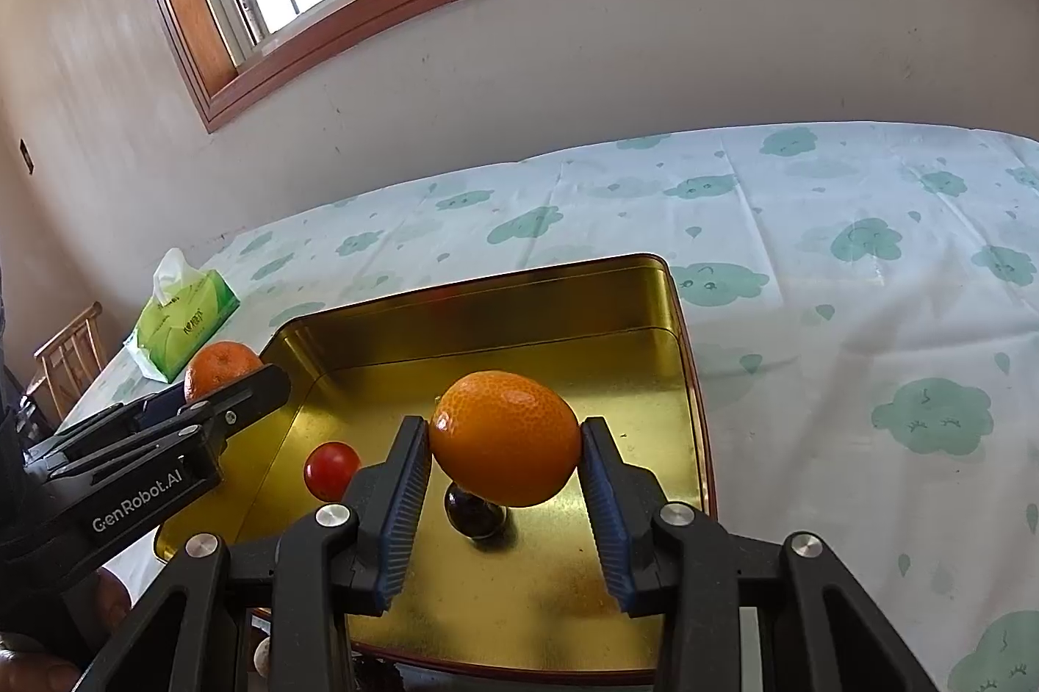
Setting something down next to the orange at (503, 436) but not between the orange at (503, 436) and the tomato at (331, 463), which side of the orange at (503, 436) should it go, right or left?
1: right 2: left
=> 1
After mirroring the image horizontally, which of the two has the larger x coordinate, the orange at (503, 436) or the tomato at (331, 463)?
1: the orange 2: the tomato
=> 2
